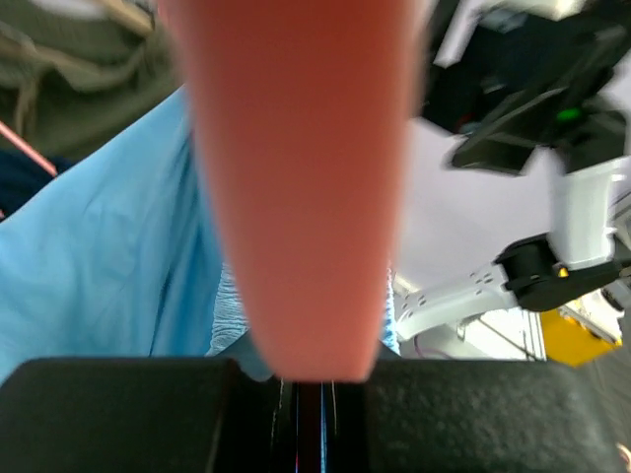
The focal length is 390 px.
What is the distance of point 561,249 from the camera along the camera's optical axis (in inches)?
19.69

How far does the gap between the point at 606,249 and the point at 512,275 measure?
11.5 cm

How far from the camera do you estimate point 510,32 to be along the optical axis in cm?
28.2

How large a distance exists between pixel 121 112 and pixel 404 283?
2.430 ft

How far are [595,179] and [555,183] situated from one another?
3.7cm

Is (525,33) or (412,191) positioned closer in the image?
(525,33)

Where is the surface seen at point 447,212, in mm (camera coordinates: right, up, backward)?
(286, 61, -845)

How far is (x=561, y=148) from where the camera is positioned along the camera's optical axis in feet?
1.211

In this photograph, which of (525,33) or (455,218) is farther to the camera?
(455,218)

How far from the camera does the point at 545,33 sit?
0.262m

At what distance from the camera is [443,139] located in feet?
2.460

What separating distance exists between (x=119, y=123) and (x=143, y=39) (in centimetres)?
10.5

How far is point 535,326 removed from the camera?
115.5 cm

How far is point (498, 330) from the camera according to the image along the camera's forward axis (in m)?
1.043

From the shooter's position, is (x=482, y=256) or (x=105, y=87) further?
(x=482, y=256)

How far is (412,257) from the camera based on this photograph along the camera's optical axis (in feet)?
3.097

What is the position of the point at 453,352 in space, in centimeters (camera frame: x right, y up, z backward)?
(2.8, -2.3, -8.0)
